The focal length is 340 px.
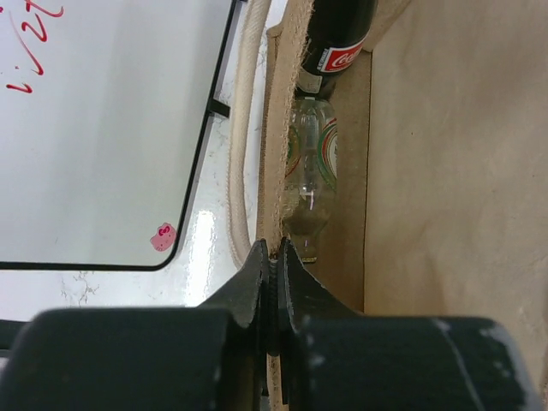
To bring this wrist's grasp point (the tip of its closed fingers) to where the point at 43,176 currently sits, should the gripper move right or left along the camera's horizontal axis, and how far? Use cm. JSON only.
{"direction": "left", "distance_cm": 17.1}

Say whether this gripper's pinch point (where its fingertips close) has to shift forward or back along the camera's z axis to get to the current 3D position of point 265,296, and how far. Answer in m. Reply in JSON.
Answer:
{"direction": "back", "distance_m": 0.064}

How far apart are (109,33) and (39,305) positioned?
285mm

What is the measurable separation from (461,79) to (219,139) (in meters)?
0.240

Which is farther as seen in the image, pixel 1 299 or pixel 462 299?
pixel 1 299

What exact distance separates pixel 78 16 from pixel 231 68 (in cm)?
16.6

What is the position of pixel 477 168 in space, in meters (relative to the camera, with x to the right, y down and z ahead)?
(0.143, -0.028, 0.240)

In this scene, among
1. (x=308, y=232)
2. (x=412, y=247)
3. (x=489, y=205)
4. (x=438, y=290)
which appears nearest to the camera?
(x=489, y=205)

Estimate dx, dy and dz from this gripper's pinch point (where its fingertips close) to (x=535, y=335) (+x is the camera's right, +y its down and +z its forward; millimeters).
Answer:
(145, 53, 36)

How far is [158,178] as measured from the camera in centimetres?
32.2

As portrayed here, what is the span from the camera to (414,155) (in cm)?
31.3

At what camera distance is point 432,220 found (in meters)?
0.284

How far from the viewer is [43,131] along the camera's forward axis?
23.8 centimetres

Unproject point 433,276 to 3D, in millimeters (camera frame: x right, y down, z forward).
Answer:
(125, 56, 270)

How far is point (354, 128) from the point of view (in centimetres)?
39.1

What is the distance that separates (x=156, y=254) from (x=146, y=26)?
20.9 centimetres

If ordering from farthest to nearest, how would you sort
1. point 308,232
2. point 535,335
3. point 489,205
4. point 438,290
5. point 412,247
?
1. point 308,232
2. point 412,247
3. point 438,290
4. point 489,205
5. point 535,335

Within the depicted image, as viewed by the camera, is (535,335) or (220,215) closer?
(535,335)

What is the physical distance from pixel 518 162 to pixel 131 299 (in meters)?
0.367

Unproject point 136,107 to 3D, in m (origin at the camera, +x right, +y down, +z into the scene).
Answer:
(-0.125, -0.087, 0.292)

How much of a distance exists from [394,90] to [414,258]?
173mm

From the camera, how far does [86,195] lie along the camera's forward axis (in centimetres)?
26.9

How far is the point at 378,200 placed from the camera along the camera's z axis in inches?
14.36

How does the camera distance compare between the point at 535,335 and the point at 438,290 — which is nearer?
the point at 535,335

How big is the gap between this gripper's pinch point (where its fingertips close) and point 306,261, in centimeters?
19.5

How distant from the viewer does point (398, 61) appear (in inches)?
13.30

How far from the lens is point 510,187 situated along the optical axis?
21.3 cm
